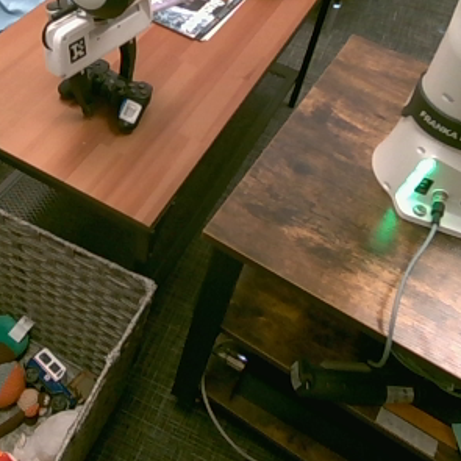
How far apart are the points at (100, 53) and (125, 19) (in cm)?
6.7
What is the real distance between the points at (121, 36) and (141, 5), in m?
0.059
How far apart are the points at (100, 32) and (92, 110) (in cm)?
12.9
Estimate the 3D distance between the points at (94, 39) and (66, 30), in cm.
5.9
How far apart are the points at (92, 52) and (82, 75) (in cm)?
3.9
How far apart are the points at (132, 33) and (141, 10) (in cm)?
3.9
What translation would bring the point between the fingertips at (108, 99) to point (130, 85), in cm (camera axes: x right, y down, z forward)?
3.5, -2.4, 1.0
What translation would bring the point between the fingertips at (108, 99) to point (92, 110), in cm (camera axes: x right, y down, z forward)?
-2.2, 2.0, -3.8
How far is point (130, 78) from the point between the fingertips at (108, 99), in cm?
4.9
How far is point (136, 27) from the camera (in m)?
0.957
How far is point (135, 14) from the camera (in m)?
0.943
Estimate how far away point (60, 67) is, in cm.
86.6
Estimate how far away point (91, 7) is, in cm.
73.3
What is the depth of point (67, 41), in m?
0.855
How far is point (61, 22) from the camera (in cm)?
85.2
